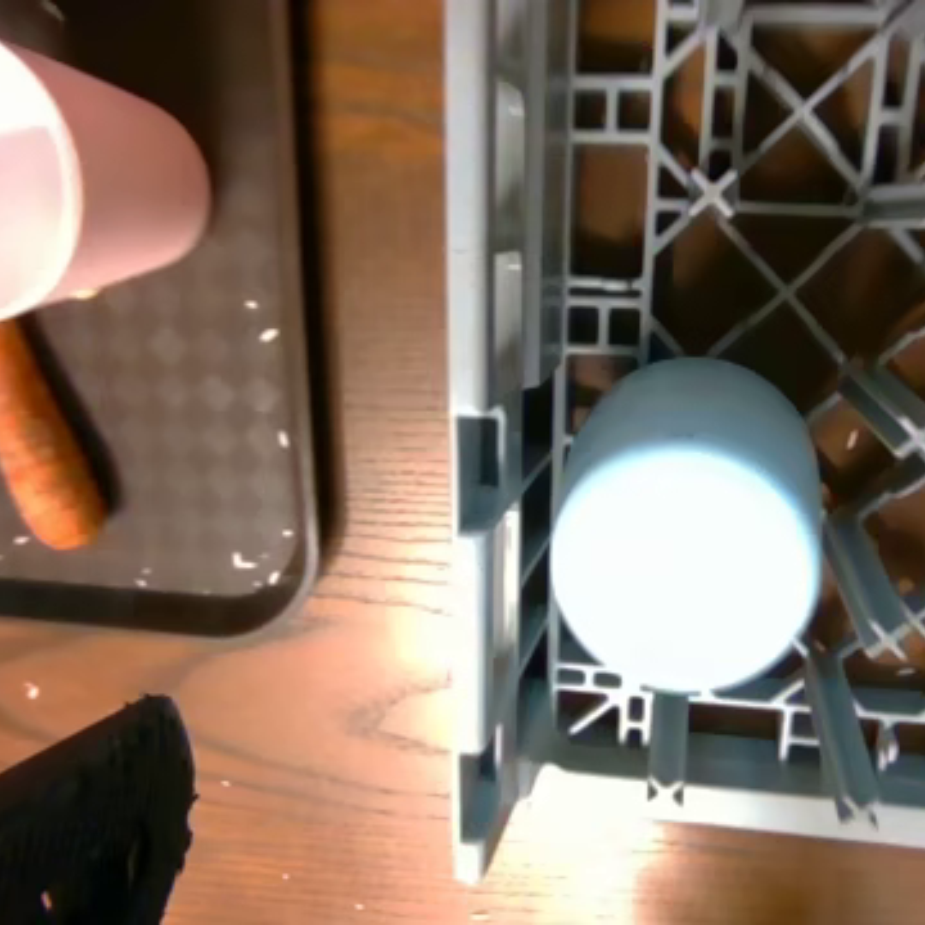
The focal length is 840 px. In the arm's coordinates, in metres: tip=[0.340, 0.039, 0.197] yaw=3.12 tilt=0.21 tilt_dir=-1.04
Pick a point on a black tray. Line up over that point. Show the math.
Black tray: at (183, 394)
Where the gripper would land: (628, 531)
Gap right in the image ≈ -0.177 m
Gap up in the image ≈ 0.002 m
Image right, in the arm's axes = (cos(yaw), sin(yaw)) = (cos(3.12), sin(3.12)) = (-1.000, 0.022)
Image up, in the arm's axes = (-sin(yaw), cos(yaw)) = (-0.022, -1.000)
Move = gap right × image right + gap up × image up = -0.177 × (-1.000, 0.022) + 0.002 × (-0.022, -1.000) = (0.177, -0.006) m
Goal = tip + move = (0.340, 0.039) + (0.177, -0.006) = (0.517, 0.033) m
Distance to move = √(0.177² + (-0.006)²) = 0.177 m
Lined up before moving (within 0.02 m)? 0.177 ≥ 0.02, so no
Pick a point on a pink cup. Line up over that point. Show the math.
Pink cup: at (6, 183)
Where the gripper would land: (628, 531)
Gap right in the image ≈ -0.201 m
Gap up in the image ≈ 0.077 m
Image right, in the arm's axes = (cos(yaw), sin(yaw)) = (cos(3.12), sin(3.12)) = (-1.000, 0.022)
Image up, in the arm's axes = (-sin(yaw), cos(yaw)) = (-0.022, -1.000)
Move = gap right × image right + gap up × image up = -0.201 × (-1.000, 0.022) + 0.077 × (-0.022, -1.000) = (0.199, -0.081) m
Goal = tip + move = (0.340, 0.039) + (0.199, -0.081) = (0.539, -0.042) m
Distance to move = √(0.199² + (-0.081)²) = 0.215 m
Lined up before moving (within 0.02 m)? 0.215 ≥ 0.02, so no
